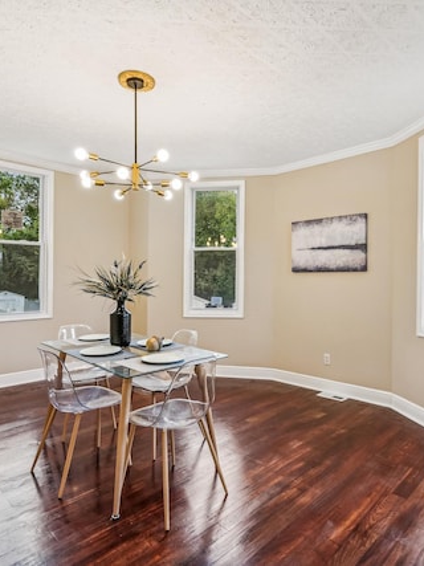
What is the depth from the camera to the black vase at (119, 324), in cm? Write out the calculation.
Edge pixels: (120, 301), (120, 347)
True size across the line of sight ≈ 35.1 cm
Apparent size = 347 − 301 = 46 px
Focal length ≈ 370 px
Depth = focal length × true size ÷ apparent size = 370 × 35.1 ÷ 46 = 282.3 cm
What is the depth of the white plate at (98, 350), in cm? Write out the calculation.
Edge pixels: (79, 352), (122, 349)
True size across the line of sight ≈ 30.1 cm
Apparent size = √((122 − 79)² + (352 − 349)²) = 43 px
Depth = focal length × true size ÷ apparent size = 370 × 30.1 ÷ 43 = 259.0 cm
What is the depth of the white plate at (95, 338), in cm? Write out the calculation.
Edge pixels: (77, 339), (109, 337)
True size across the line of sight ≈ 26.4 cm
Apparent size = √((109 − 77)² + (339 − 337)²) = 32 px
Depth = focal length × true size ÷ apparent size = 370 × 26.4 ÷ 32 = 305.2 cm
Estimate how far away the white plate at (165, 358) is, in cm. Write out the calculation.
Edge pixels: (140, 359), (185, 359)
True size across the line of sight ≈ 28.9 cm
Apparent size = 185 − 140 = 45 px
Depth = focal length × true size ÷ apparent size = 370 × 28.9 ÷ 45 = 237.6 cm
